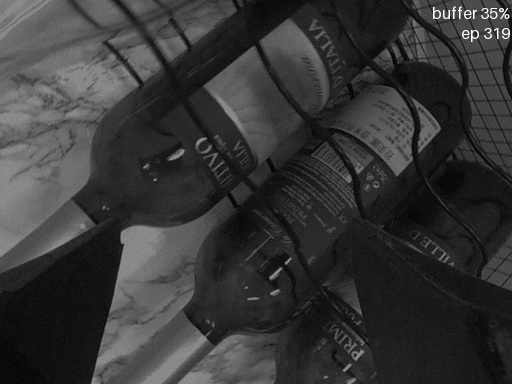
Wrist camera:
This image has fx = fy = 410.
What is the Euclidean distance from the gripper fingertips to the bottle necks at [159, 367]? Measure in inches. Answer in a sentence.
The fingertips are 4.7 inches from the bottle necks at [159, 367].
